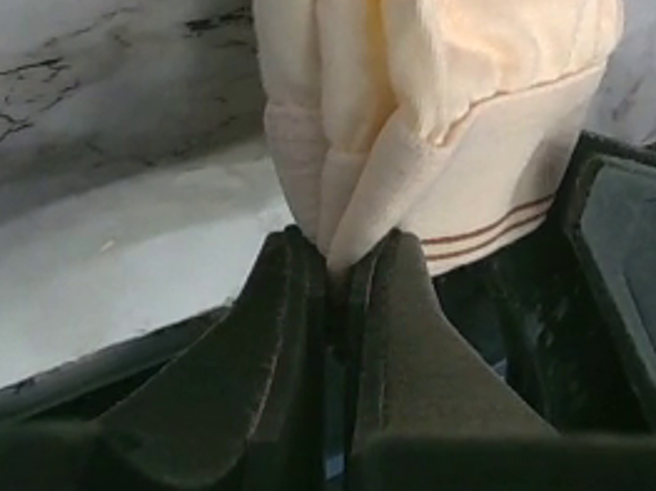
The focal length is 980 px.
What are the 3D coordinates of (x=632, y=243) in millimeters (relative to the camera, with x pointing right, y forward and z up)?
(53, 168, 0)

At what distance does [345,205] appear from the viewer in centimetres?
13.5

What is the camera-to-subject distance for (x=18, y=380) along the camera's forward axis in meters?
0.173

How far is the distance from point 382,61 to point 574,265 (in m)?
0.063

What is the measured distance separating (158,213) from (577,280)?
0.241 feet

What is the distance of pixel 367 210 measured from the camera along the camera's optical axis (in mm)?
131

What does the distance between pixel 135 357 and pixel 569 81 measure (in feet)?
0.324

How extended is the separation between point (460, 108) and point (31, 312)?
0.080 metres

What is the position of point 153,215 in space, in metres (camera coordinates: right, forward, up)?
(-0.029, 0.167, 0.005)

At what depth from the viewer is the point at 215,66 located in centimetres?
15.3

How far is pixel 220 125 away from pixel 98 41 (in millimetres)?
32

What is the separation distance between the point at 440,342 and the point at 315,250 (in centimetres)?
3.8

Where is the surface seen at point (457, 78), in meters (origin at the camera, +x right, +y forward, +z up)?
(0.017, 0.126, 0.022)

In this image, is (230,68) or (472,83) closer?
(472,83)

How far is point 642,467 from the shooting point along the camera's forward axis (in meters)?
0.034

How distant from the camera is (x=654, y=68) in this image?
0.259 metres

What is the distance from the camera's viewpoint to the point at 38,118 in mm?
138

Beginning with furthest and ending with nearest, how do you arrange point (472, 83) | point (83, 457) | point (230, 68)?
point (230, 68) → point (472, 83) → point (83, 457)

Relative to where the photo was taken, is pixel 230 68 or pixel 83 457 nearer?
pixel 83 457

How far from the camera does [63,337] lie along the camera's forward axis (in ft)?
0.567

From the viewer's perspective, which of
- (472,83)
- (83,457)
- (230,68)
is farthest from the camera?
(230,68)

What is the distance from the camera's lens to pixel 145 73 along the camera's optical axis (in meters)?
0.145
